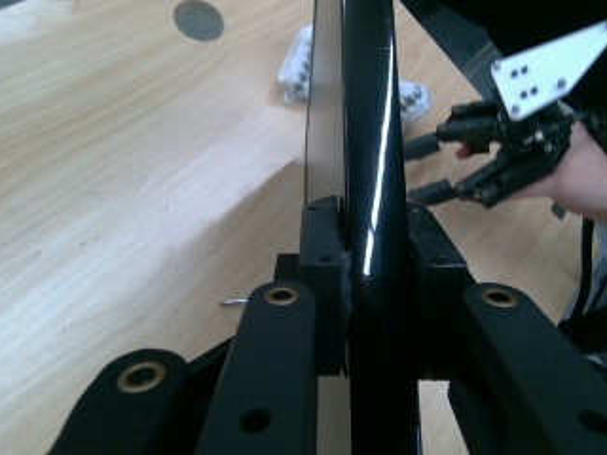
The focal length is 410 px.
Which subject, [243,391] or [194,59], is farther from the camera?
[194,59]

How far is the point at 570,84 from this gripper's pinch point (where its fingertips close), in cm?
25.1

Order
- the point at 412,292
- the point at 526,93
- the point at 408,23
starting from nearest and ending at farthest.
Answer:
the point at 412,292, the point at 526,93, the point at 408,23

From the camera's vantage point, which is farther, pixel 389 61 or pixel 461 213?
pixel 461 213

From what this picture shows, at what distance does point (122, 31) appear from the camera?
389 millimetres

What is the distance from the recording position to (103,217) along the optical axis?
0.340m

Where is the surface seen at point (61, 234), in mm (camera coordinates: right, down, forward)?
(-187, 5, 327)

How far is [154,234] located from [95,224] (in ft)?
0.147

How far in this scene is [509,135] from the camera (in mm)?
304

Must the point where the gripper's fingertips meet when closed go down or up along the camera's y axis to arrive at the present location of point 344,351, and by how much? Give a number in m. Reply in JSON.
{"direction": "down", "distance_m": 0.023}

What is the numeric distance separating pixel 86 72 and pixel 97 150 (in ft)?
0.244

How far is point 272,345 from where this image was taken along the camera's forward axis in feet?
0.205

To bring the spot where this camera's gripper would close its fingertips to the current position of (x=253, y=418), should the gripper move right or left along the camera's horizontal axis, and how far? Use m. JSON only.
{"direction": "left", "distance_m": 0.021}

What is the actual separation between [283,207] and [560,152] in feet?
0.773

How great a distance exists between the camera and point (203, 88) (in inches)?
15.73

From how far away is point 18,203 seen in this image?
323 mm

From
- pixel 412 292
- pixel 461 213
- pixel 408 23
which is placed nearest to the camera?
pixel 412 292

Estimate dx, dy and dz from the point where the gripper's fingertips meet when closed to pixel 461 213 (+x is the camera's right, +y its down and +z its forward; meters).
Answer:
(0.166, -0.018, 0.352)

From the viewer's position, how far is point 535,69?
0.283 metres

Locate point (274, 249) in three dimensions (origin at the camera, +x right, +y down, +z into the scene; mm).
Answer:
(-26, 20, 379)

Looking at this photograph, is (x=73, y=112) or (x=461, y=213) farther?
(x=461, y=213)

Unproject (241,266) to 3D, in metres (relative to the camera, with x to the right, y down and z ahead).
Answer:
(-0.054, 0.034, 0.365)

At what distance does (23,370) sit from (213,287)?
142 mm

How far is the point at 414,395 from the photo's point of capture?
3.09 inches

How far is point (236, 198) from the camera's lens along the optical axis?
381 mm

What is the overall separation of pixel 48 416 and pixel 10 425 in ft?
0.071

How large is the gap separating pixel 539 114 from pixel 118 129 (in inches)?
13.38
